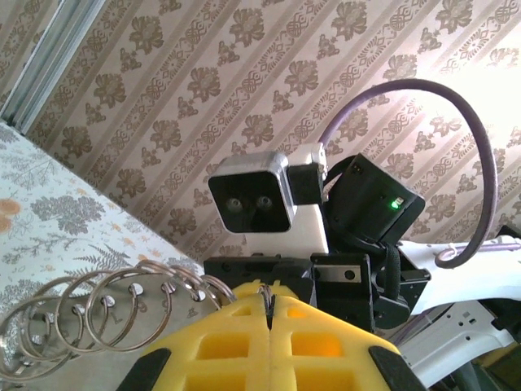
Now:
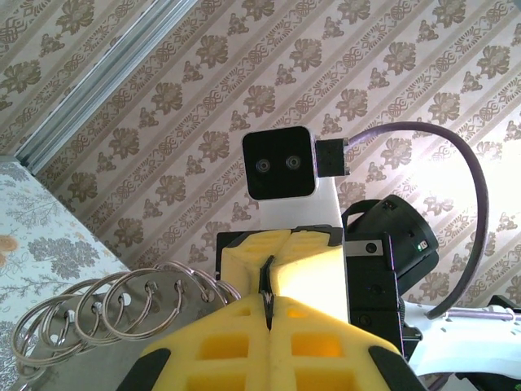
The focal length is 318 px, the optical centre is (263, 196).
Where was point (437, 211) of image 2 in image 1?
[444, 131]
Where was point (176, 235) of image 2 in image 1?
[177, 180]
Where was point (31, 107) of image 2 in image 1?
[1, 60]
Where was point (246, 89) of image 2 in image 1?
[230, 14]
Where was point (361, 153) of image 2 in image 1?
[361, 76]
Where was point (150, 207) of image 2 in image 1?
[147, 155]
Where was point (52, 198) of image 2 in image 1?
[47, 156]
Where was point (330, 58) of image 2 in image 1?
out of view
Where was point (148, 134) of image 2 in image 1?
[133, 78]
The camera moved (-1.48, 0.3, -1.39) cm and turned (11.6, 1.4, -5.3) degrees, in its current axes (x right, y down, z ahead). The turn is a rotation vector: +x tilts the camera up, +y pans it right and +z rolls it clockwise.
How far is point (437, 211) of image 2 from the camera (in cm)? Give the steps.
In image 1: (444, 131)
Lens distortion: small
With the camera's turn undone = (444, 131) rotated by (-11.6, -1.4, 5.3) degrees = (433, 213)
Parallax in x = 433 - 437 = -4 px, too small to triangulate
Depth ~ 69.1 cm
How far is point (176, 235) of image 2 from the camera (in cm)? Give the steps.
In image 1: (177, 180)
Lens distortion: small
With the camera's turn undone = (177, 180) rotated by (-11.6, -1.4, 5.3) degrees = (167, 236)
Parallax in x = 167 - 176 = -9 px, too small to triangulate
Depth ~ 70.2 cm
